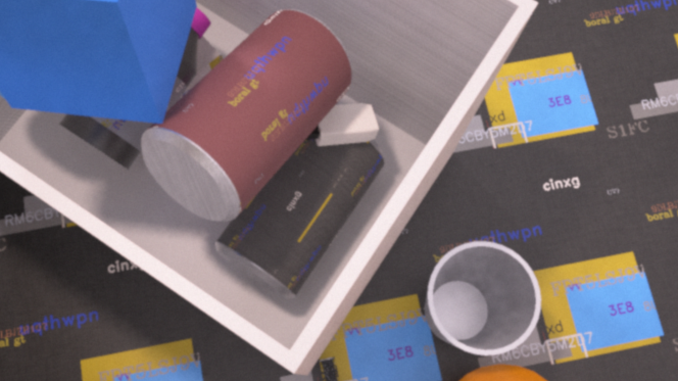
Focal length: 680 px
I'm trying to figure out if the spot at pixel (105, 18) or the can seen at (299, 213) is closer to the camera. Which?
the spot at pixel (105, 18)
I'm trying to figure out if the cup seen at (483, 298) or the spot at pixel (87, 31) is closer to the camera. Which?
the spot at pixel (87, 31)
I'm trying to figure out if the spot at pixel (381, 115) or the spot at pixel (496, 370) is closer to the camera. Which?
the spot at pixel (496, 370)
